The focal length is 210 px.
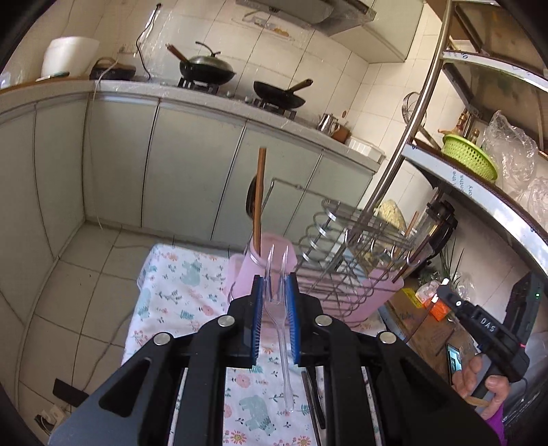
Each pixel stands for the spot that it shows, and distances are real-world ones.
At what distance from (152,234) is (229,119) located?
2.448 ft

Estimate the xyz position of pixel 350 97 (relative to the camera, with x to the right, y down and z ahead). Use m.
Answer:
(0.595, -0.998, 1.331)

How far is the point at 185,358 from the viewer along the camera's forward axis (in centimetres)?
6.2

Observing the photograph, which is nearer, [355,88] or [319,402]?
[319,402]

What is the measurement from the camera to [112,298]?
0.647 m

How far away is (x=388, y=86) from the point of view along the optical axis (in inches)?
39.79

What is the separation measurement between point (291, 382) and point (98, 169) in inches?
43.47

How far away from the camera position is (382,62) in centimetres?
103.4

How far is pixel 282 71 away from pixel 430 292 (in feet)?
4.851

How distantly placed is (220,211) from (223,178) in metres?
0.180

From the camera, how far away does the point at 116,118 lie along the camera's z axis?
62.7 cm

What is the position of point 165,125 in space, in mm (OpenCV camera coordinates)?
(-453, -423, 727)

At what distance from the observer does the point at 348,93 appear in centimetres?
131.3

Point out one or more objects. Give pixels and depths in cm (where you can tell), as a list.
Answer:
- floral cloth (171, 294): 30.9 cm
- clear plastic two-pronged fork (278, 308)
- pink plastic utensil cup (250, 276)
- wire dish rack (346, 247)
- brown wooden-handled utensil (259, 205): 22.8 cm

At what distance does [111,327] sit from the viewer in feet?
1.808

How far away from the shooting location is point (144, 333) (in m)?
0.233

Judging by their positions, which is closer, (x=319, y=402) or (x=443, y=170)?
(x=319, y=402)

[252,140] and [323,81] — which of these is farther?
[323,81]
